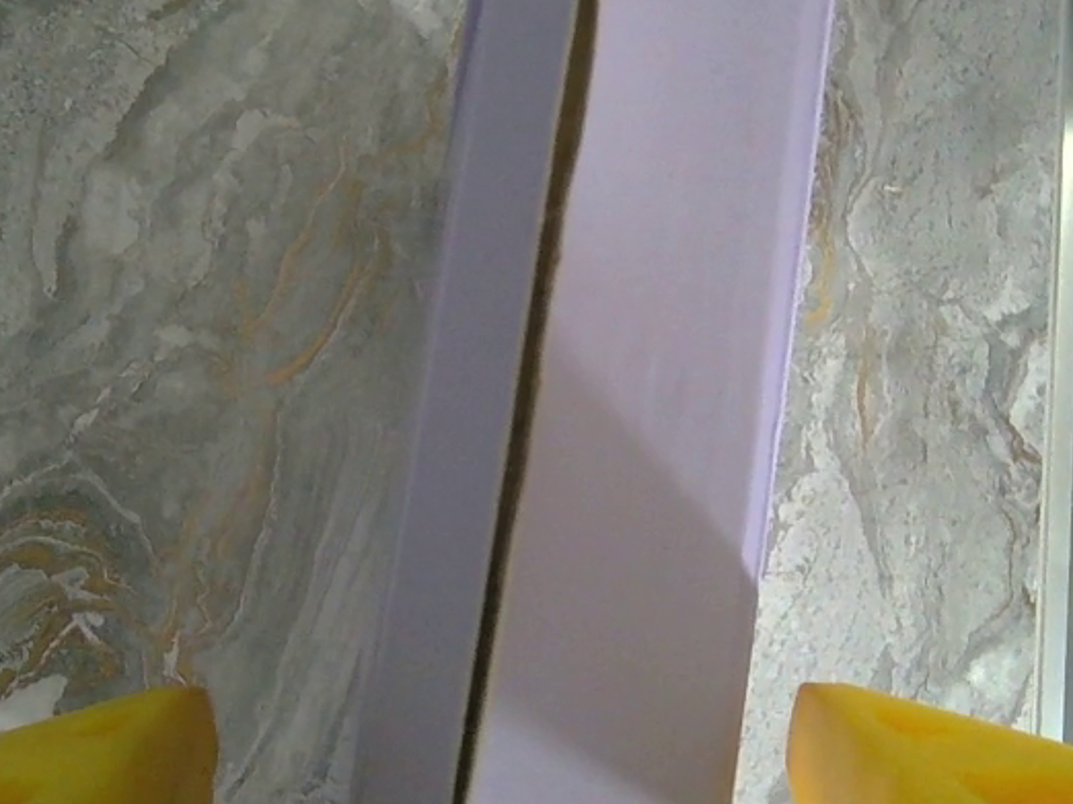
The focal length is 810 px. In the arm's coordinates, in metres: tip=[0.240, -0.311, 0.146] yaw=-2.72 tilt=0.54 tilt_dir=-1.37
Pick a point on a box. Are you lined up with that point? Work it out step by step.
Box: at (644, 453)
Where the gripper would land: (500, 734)
Error right in the image: about 0.013 m
Error up in the image: about 0.031 m
Image right, in the arm's axes = (cos(yaw), sin(yaw)) = (cos(-2.72), sin(-2.72)) = (-0.912, -0.409)
Image up, in the arm's axes = (-sin(yaw), cos(yaw)) = (0.409, -0.912)
Move = error right * image right + error up * image up = 0.013 * (-0.912, -0.409) + 0.031 * (0.409, -0.912) = (0.001, -0.034) m
Target = tip + move = (0.240, -0.311) + (0.001, -0.034) = (0.241, -0.345) m
Length of the move = sqrt(0.001^2 + (-0.034)^2) = 0.034 m
Lined up (within 0.02 m)? 0.034 >= 0.02, so no
